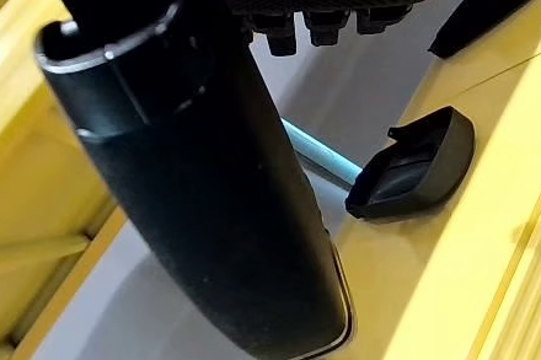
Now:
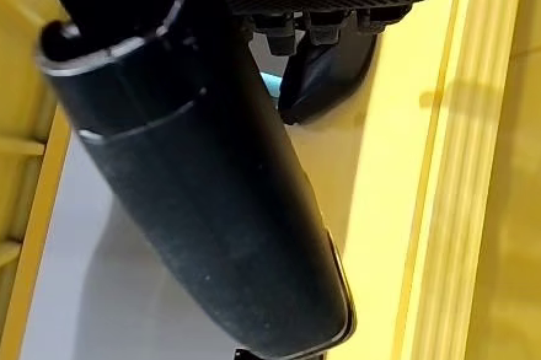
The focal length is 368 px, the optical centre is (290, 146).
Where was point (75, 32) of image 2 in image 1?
on the gripper
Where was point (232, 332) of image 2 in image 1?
on the gripper
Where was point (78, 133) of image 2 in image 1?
on the gripper
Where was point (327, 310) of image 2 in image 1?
on the gripper
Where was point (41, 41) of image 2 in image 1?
on the gripper
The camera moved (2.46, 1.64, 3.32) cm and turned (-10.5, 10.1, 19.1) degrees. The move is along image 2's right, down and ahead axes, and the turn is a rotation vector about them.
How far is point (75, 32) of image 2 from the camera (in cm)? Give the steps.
Same point in image 1: it moves with the camera, so can't triangulate
Depth by eye ≈ 5.8 cm
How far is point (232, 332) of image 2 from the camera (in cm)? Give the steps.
Same point in image 1: it moves with the camera, so can't triangulate
Depth by eye ≈ 8.1 cm
